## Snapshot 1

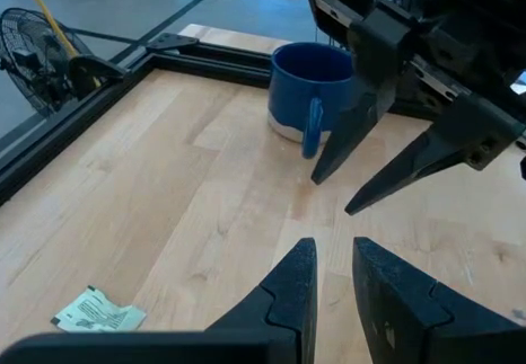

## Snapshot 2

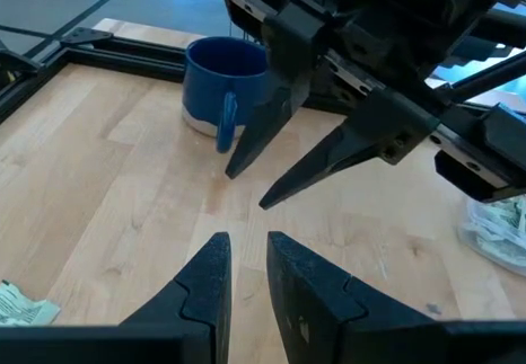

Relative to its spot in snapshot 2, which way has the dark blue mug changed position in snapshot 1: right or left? right
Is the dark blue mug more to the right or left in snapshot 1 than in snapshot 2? right
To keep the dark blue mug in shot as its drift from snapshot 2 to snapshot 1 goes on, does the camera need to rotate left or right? right
